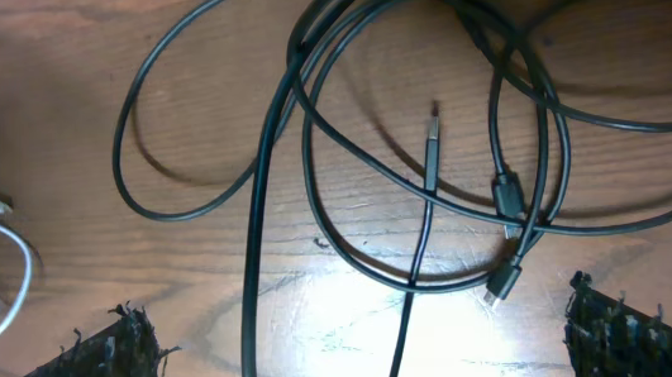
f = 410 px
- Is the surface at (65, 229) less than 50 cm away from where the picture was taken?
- yes
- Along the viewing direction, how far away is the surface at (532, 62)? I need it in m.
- 0.205 m
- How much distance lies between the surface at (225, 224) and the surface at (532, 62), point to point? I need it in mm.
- 201 mm
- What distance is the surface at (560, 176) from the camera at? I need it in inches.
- 8.4 in
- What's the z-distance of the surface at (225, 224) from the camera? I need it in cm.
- 26.7 cm
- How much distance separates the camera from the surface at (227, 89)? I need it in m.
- 0.255 m
